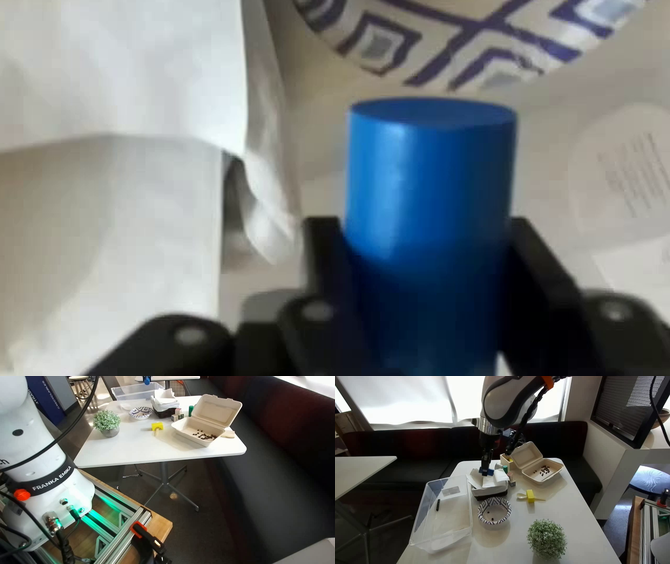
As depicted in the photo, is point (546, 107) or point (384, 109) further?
point (546, 107)

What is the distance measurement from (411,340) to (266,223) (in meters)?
0.146

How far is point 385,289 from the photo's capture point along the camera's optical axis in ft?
0.487

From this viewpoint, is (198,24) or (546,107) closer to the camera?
(198,24)

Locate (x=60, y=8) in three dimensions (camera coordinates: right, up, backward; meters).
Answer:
(-0.078, 0.052, -0.239)

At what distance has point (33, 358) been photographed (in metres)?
0.283

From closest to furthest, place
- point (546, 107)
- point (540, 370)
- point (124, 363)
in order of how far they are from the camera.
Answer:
point (124, 363) < point (540, 370) < point (546, 107)

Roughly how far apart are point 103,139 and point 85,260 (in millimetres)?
42

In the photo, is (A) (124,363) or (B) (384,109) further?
(B) (384,109)

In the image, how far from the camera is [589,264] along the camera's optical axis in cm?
43.3

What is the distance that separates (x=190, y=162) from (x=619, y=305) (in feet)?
0.597

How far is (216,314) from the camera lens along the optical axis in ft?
0.943

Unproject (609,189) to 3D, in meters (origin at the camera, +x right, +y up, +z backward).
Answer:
(0.125, -0.001, -0.410)

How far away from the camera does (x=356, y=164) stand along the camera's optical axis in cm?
15.2

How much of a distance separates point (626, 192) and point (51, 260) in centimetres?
26.3

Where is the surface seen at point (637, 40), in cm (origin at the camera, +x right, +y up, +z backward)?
(12.4, 6.1, -37.1)

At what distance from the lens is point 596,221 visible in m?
0.419

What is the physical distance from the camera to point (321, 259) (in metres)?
0.148

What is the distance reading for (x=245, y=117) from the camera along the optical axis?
0.862 ft

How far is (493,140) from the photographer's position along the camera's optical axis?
14.6cm

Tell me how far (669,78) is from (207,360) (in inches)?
12.68

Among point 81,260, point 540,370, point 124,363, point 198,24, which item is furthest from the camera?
point 81,260
